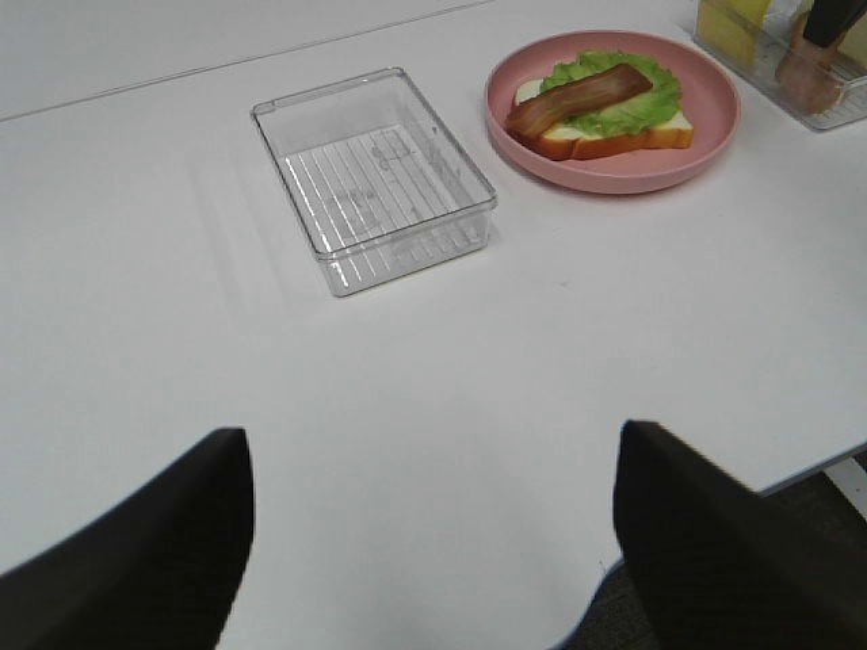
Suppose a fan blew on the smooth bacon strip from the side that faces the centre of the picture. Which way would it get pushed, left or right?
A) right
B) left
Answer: A
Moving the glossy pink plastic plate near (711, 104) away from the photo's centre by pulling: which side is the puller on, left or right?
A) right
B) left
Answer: A
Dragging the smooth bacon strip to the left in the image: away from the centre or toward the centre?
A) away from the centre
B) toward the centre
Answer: B
